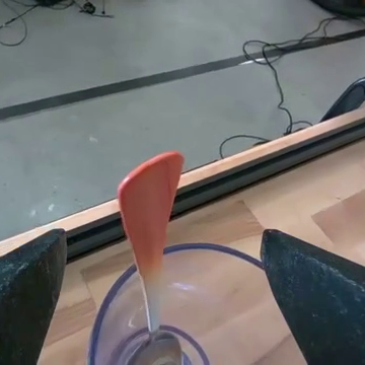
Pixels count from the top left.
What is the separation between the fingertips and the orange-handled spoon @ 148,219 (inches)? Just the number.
0.5

